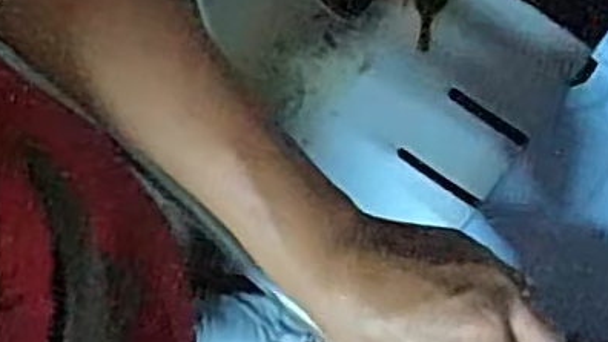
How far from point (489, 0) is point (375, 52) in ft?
0.398

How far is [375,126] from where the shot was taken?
91.6 cm

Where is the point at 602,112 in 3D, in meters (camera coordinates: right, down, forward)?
(0.182, -0.036, 0.563)

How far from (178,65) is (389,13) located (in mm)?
575

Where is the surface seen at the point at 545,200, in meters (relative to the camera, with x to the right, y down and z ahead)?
(0.143, 0.017, 0.546)

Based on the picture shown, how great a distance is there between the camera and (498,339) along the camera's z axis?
39.1 cm

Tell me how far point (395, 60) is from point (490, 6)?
10.6 centimetres

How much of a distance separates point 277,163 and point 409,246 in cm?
7.2

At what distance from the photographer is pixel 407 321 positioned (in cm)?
39.7

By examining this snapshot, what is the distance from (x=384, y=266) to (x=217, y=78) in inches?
4.15

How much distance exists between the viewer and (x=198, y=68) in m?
0.387

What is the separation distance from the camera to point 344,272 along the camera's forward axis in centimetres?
39.9

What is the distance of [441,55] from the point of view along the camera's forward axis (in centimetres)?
92.9

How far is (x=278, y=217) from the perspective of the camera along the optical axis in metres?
0.394

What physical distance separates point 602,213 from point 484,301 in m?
0.187

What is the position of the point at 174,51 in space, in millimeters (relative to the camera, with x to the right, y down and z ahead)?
(-52, -48, 384)

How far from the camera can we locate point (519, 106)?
2.994 feet

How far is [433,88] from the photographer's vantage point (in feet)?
3.037
